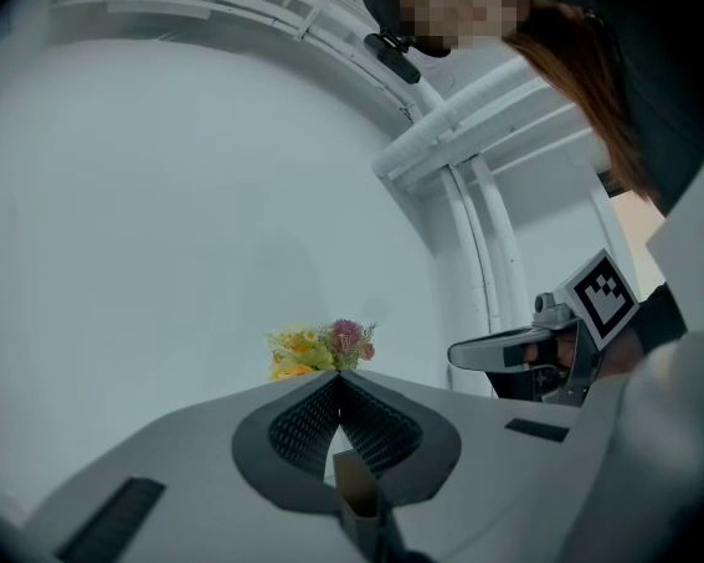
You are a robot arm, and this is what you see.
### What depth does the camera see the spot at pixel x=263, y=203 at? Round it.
53cm

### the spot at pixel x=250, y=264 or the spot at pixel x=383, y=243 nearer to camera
The spot at pixel x=250, y=264

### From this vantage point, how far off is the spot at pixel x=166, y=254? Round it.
33cm

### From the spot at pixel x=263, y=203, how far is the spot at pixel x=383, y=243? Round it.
55cm

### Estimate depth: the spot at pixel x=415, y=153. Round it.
88cm

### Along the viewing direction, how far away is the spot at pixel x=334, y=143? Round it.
83cm

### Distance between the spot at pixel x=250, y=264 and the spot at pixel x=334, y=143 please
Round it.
78cm

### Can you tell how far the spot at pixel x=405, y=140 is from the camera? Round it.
84cm

